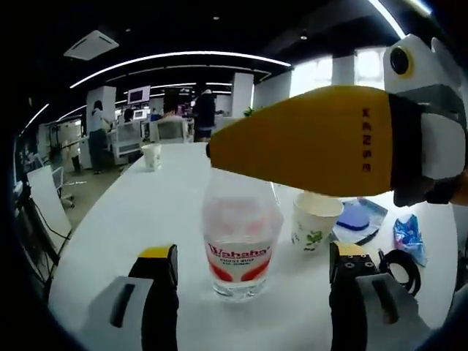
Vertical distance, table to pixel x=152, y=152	6.4 centimeters
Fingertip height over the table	8.3 centimeters
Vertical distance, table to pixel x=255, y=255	10.0 centimeters
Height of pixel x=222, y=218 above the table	12.5 centimeters
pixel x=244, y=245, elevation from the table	10.9 centimeters
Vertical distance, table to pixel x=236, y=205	13.2 centimeters
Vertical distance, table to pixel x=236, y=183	14.3 centimeters
